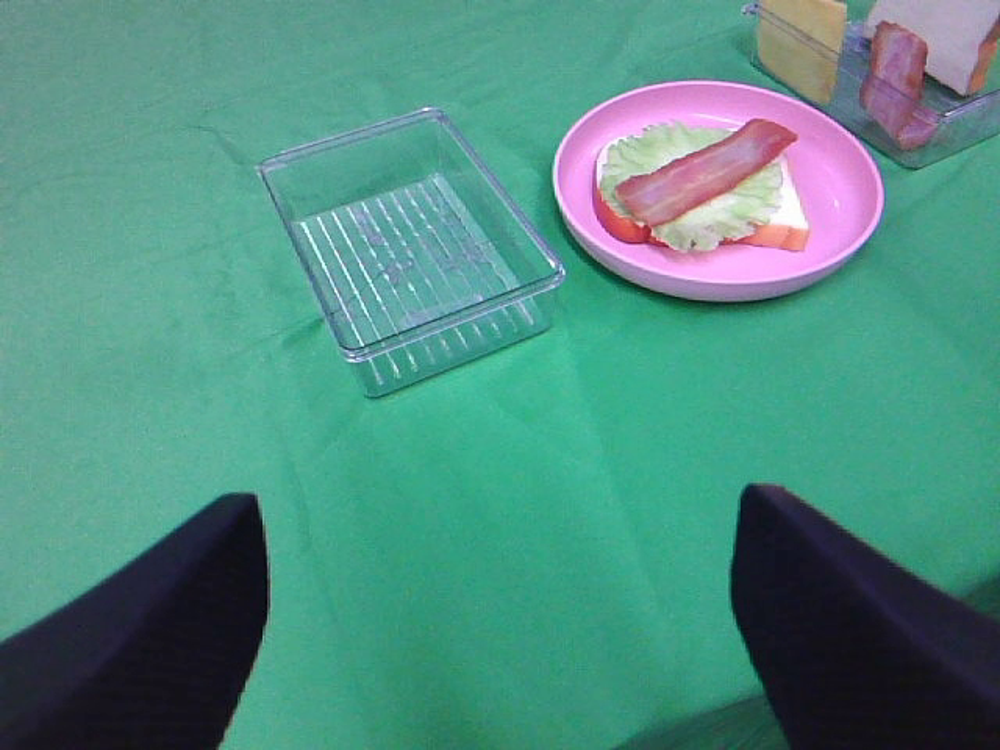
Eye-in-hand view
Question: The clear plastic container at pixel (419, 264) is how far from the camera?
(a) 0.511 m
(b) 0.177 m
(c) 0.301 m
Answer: (a) 0.511 m

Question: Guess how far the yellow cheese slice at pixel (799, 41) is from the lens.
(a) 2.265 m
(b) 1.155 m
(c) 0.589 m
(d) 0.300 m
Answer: (c) 0.589 m

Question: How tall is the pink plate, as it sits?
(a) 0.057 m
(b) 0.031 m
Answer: (b) 0.031 m

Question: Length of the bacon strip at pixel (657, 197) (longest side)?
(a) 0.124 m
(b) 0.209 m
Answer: (a) 0.124 m

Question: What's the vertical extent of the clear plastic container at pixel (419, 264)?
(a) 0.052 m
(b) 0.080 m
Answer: (a) 0.052 m

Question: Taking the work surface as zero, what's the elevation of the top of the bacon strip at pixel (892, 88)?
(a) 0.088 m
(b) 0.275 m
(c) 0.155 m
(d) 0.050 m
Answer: (a) 0.088 m

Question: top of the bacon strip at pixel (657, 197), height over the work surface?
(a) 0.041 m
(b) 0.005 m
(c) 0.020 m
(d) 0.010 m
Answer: (a) 0.041 m

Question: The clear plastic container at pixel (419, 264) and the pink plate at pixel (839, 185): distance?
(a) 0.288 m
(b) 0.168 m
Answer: (a) 0.288 m

